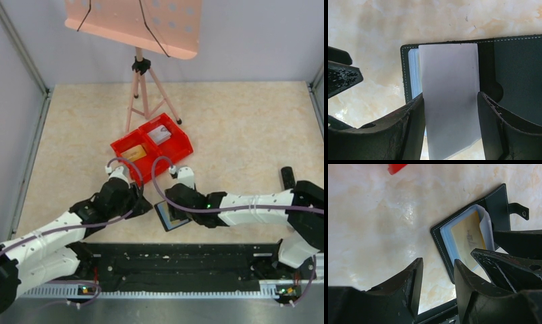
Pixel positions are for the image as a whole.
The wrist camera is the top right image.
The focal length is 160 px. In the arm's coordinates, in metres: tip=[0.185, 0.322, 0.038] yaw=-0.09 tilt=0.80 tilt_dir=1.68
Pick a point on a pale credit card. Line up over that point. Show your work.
Pale credit card: at (449, 75)
Where the gripper would land: (452, 95)
Error right in the picture ≈ 0.000 m
Error up in the picture ≈ 0.020 m
Picture right, in the arm's axes = (cos(yaw), sin(yaw)) = (cos(-0.09), sin(-0.09)) = (0.996, -0.090)
Picture up, in the arm's axes = (-sin(yaw), cos(yaw)) = (0.090, 0.996)
Move = error right × picture right + error up × picture up = 0.000 × (0.996, -0.090) + 0.020 × (0.090, 0.996) = (0.002, 0.020) m
Target = tip + move = (0.185, 0.322) + (0.002, 0.020) = (0.187, 0.342) m
Length of the move = √(0.002² + 0.020²) = 0.02010 m
Lined up to begin with (within 0.02 m)? 0.02010 ≥ 0.02, so no
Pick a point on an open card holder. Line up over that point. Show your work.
Open card holder: at (525, 79)
Where the gripper would land: (452, 95)
Error right in the picture ≈ 0.066 m
Error up in the picture ≈ 0.015 m
Picture right, in the arm's axes = (cos(yaw), sin(yaw)) = (cos(-0.09), sin(-0.09)) = (0.996, -0.090)
Picture up, in the arm's axes = (-sin(yaw), cos(yaw)) = (0.090, 0.996)
Move = error right × picture right + error up × picture up = 0.066 × (0.996, -0.090) + 0.015 × (0.090, 0.996) = (0.067, 0.009) m
Target = tip + move = (0.185, 0.322) + (0.067, 0.009) = (0.252, 0.331) m
Length of the move = √(0.067² + 0.009²) = 0.068 m
Lined up to begin with (within 0.02 m)? 0.068 ≥ 0.02, so no
